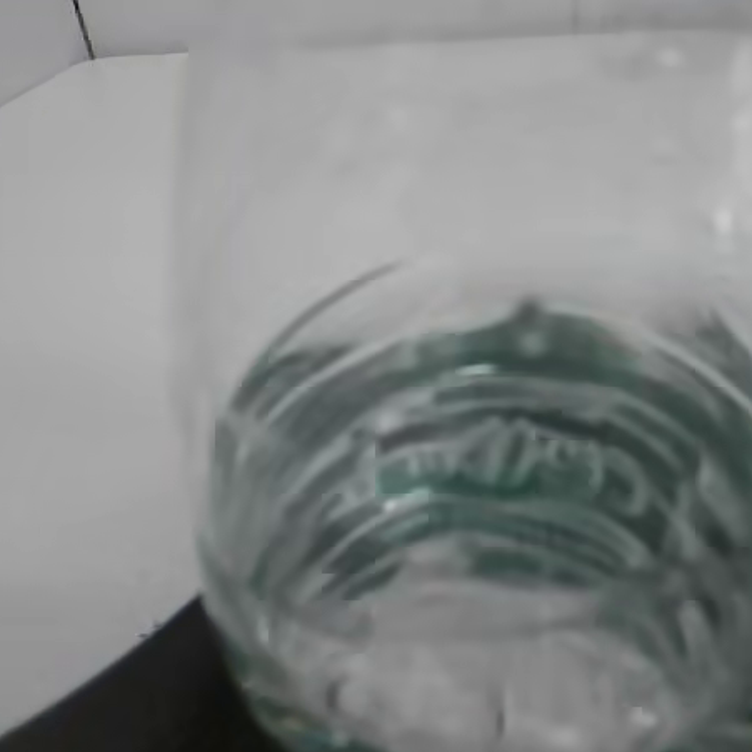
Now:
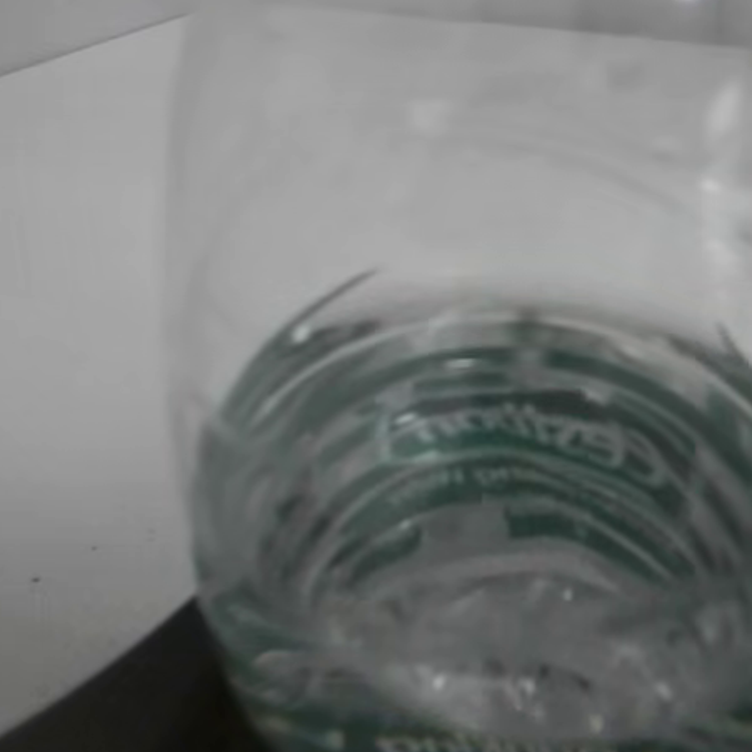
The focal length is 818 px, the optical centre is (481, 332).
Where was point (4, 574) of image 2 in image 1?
out of view
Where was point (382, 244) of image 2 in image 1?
[310, 327]
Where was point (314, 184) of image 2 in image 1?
[222, 271]
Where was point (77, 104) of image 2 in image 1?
out of view
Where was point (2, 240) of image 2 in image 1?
out of view
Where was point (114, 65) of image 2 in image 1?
out of view
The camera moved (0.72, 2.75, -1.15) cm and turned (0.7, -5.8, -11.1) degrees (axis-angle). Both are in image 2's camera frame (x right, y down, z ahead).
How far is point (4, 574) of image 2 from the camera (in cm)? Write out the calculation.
Same point in image 1: out of view, so can't triangulate
Depth ≈ 17.6 cm
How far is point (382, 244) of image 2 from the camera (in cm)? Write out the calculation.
Same point in image 1: (310, 327)
Lens distortion: small
With the camera's turn undone = (310, 327) rotated by (-0.7, 5.8, 11.1) degrees = (398, 313)
Shift in y = 313 - 244 = 69 px
Pixels from centre = 313 - 332 = -19 px
Depth = (focal length * move down - pixels from centre * move ahead) / shift = (818 * 2.75 - (-19) * (-1.15)) / 69 = (2249.5 - 21.85) / 69 = 2227.65 / 69 = 32.3 cm
